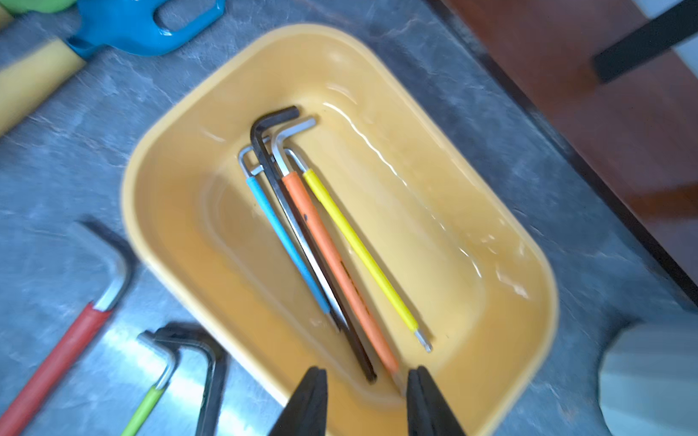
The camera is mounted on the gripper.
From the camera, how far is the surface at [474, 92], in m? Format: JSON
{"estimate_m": 0.253}
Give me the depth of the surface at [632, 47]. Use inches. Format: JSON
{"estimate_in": 8.6}
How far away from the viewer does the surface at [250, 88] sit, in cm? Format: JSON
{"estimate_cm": 18.2}
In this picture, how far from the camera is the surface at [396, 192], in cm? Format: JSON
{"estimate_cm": 23.1}
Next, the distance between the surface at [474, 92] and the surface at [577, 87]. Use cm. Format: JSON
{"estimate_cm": 9.2}
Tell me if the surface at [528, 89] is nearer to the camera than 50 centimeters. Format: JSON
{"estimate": true}
